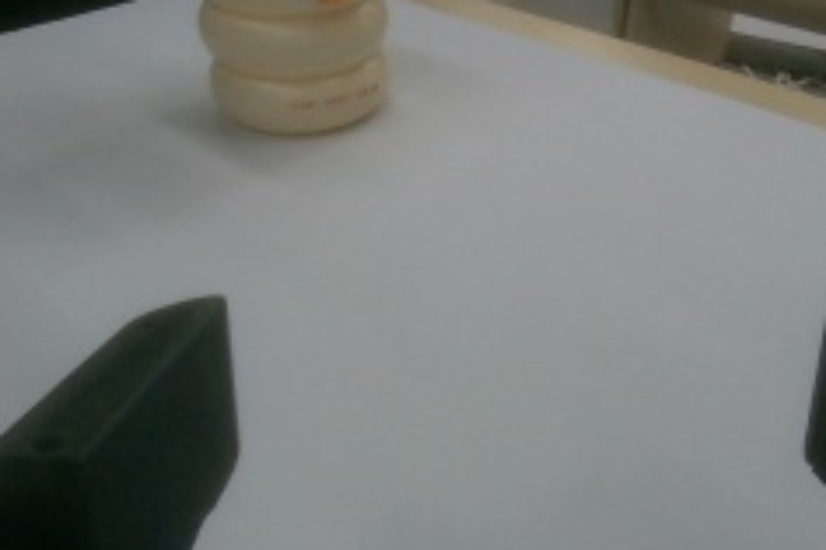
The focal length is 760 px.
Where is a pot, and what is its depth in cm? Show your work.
Pixel: (292, 22)
Edge pixels: (200, 25), (382, 17)
Apparent span = √((382 - 200)² + (25 - 17)²) = 182 px
Actual span ≈ 9.6 cm
Depth = focal length × actual span / apparent span = 760 × 9.6 / 182 = 40.1 cm
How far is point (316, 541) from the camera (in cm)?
22.1
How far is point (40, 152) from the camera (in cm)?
40.2
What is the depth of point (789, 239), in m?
0.347
